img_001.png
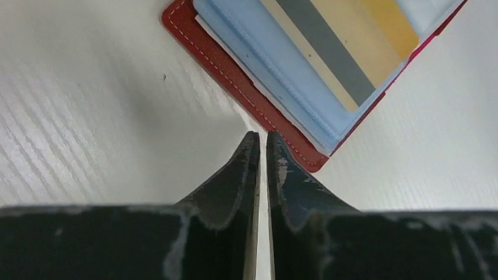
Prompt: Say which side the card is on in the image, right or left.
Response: right

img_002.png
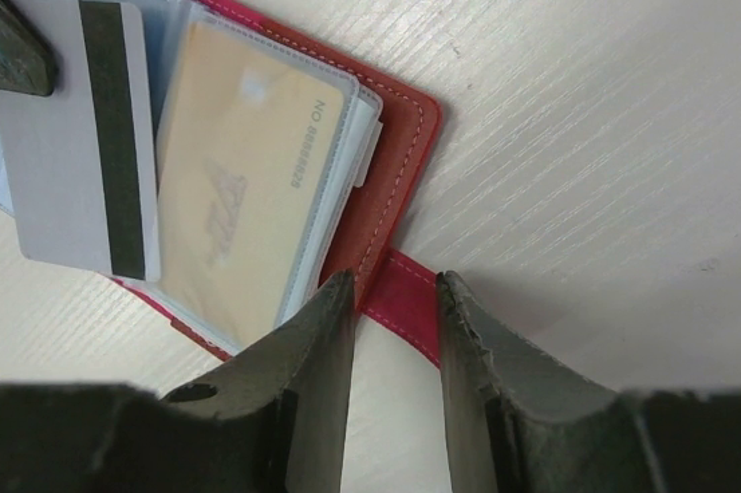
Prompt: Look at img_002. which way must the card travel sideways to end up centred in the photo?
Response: right

